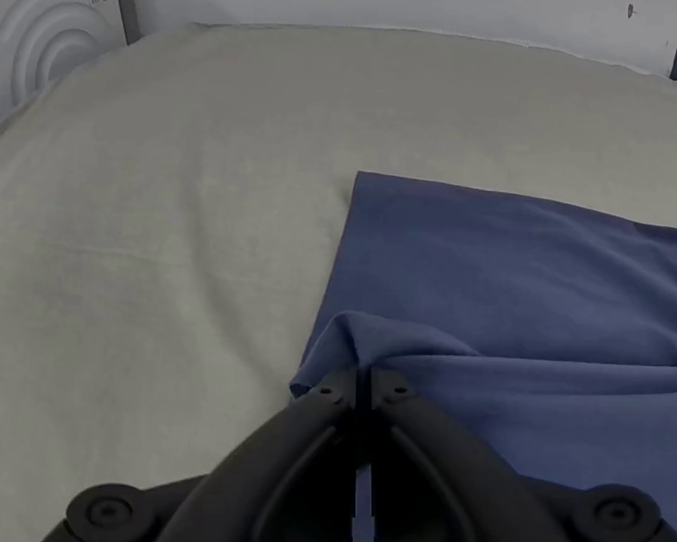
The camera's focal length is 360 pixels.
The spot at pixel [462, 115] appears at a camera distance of 366 mm.
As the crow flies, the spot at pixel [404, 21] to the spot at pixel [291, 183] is 841 mm.
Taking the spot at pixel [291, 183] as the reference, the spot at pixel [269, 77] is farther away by 179 mm.
